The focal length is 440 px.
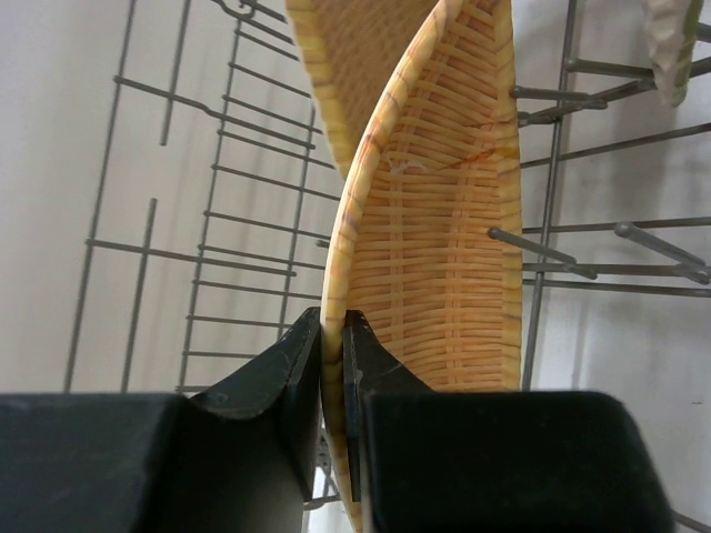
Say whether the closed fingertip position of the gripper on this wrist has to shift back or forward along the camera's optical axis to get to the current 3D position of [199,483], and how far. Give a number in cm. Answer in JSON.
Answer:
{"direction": "back", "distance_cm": 11.1}

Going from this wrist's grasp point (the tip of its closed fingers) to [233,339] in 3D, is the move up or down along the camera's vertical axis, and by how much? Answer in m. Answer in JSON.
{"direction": "down", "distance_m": 0.040}

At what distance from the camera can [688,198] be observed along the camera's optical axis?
0.668ft

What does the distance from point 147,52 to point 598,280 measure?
35.2 cm

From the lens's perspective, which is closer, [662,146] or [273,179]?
[662,146]

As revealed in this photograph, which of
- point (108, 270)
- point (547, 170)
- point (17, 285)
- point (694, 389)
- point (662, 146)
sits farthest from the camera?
point (17, 285)

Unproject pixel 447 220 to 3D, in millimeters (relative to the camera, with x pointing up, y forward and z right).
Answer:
(20, 169, 35)

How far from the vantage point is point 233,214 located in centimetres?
36.7

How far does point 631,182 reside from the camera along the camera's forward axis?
0.23 meters

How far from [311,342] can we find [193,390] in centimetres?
28.2

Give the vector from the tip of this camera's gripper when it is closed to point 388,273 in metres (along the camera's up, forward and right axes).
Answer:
(0.016, 0.012, 0.017)

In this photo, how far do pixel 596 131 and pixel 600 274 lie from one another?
0.08m

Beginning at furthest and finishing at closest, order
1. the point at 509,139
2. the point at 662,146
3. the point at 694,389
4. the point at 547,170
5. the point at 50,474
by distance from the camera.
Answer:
the point at 547,170 > the point at 662,146 > the point at 694,389 > the point at 509,139 > the point at 50,474

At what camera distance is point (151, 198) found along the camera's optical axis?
12.99 inches

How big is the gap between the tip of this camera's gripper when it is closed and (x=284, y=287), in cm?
25.1

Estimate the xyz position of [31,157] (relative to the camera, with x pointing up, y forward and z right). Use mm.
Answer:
(97, 359, -273)

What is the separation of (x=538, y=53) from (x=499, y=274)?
0.20 m

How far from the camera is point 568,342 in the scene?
24.5 centimetres

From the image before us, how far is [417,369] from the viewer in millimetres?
178

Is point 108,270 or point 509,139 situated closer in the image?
point 509,139

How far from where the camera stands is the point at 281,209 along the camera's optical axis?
391mm

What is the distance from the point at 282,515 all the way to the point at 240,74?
0.38 metres

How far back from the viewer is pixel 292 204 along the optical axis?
0.40m

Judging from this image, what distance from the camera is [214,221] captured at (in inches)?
14.11

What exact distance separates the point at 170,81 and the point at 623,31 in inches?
12.29

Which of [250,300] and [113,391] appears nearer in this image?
[113,391]

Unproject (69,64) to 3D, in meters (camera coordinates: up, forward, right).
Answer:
(0.181, 0.374, -0.251)
